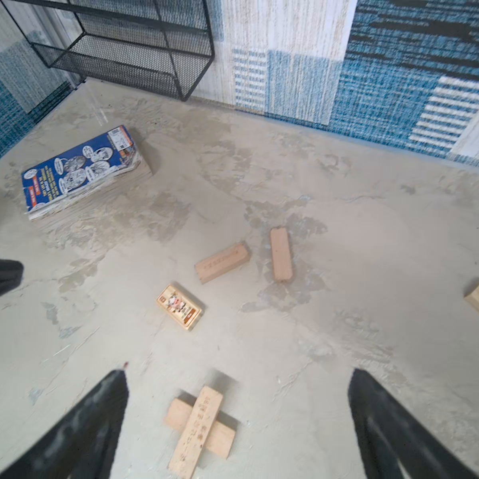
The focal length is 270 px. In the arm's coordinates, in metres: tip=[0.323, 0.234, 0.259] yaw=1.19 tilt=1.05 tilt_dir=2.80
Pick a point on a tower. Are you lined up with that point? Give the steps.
Tower: at (199, 427)
Going straight down, the gripper lands at: (254, 414)
Offset right in the picture ≈ -0.055 m
Offset up in the picture ≈ -0.011 m
Picture right, in the arm's axes = (cos(yaw), sin(yaw)) = (cos(1.19), sin(1.19)) = (0.372, 0.928)
Picture up, in the arm's axes = (-sin(yaw), cos(yaw)) = (-0.928, 0.372)
Move = offset right × picture right + offset up × picture up = -0.055 × (0.372, 0.928) + (-0.011) × (-0.928, 0.372) = (-0.010, -0.055) m
Target = tip + move = (0.323, 0.234) + (-0.010, -0.055) = (0.313, 0.179) m
Distance to move = √((-0.010)² + (-0.055)²) = 0.056 m
Lined up (within 0.02 m)? 0.056 ≥ 0.02, so no
